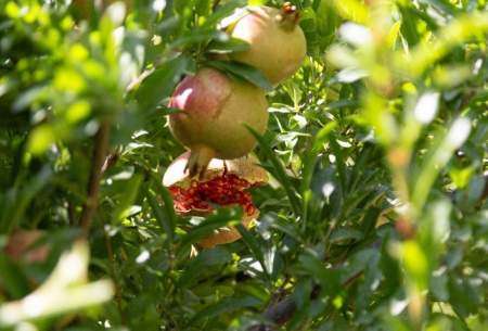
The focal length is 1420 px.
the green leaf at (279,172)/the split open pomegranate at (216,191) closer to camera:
green leaf
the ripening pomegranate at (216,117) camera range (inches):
44.0
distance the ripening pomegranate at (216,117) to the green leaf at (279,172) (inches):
3.3
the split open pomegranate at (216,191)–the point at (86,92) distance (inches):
20.8
